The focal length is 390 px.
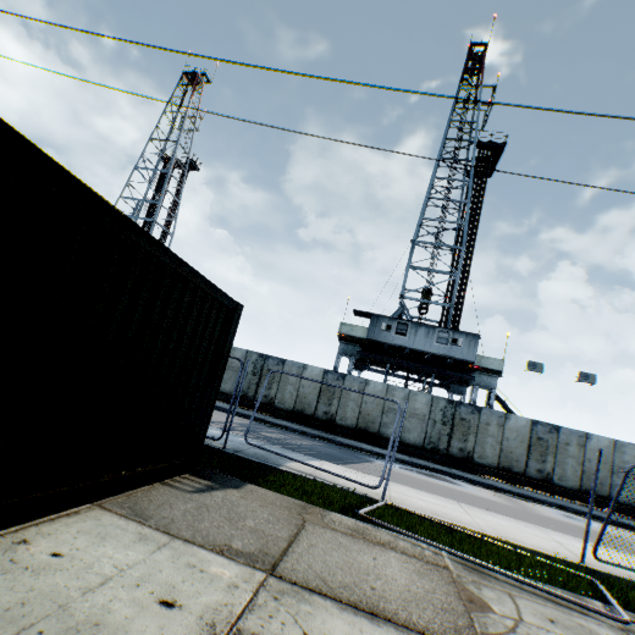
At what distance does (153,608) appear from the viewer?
2704mm

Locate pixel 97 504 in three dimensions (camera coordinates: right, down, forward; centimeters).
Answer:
(-244, 208, 414)

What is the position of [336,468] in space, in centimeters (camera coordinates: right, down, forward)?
(50, 421, 1075)

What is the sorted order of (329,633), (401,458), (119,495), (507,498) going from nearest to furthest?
(329,633), (119,495), (507,498), (401,458)

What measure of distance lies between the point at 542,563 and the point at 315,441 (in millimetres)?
11865

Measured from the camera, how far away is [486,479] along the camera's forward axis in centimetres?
1930

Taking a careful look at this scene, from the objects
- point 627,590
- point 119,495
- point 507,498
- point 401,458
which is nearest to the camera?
point 119,495

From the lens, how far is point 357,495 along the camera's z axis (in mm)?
8200

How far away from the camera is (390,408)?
21657 millimetres

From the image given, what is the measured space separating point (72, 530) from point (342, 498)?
4916 millimetres

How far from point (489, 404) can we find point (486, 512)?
17393mm

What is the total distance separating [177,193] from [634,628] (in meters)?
50.2

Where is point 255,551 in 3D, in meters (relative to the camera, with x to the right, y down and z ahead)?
(-0.67, 2.52, 4.11)

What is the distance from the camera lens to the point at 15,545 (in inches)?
117

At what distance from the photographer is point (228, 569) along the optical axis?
3564 millimetres

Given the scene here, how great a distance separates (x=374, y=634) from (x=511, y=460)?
19943mm

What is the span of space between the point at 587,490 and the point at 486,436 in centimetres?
495

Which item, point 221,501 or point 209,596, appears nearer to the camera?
point 209,596

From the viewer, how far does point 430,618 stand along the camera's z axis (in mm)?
3734

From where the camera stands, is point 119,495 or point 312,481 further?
point 312,481

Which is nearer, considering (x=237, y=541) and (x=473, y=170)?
(x=237, y=541)

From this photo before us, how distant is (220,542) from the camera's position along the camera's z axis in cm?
408

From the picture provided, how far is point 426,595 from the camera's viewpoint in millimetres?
4228
